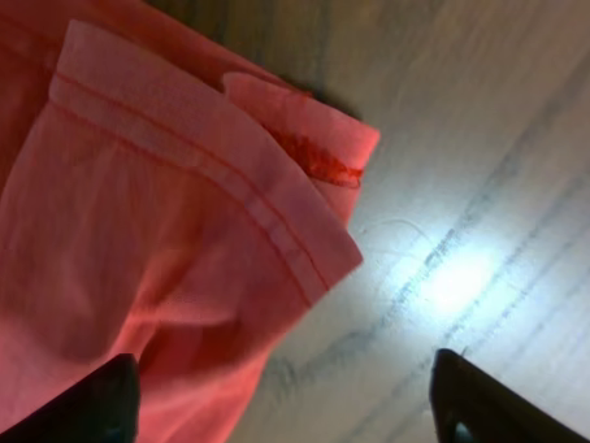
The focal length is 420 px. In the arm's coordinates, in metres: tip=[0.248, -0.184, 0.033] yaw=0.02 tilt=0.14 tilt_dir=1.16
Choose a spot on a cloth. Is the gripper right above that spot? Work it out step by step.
Cloth: pixel (113, 179)
Where the gripper would land: (277, 332)
Gap right in the image: about -0.039 m
Gap up in the image: about 0.043 m
Image right, in the arm's axes = (cos(yaw), sin(yaw)) = (cos(0.02), sin(0.02)) = (1.000, 0.020)
Image up, in the arm's axes = (-sin(yaw), cos(yaw)) = (-0.020, 1.000)
Move = gap right * image right + gap up * image up = -0.039 * (1.000, 0.020) + 0.043 * (-0.020, 1.000) = (-0.040, 0.042) m
Target = tip + move = (0.248, -0.184) + (-0.040, 0.042) = (0.208, -0.142) m
Length of the move = sqrt((-0.040)^2 + 0.042^2) = 0.058 m
Lined up (within 0.02 m)? 0.058 >= 0.02, so no
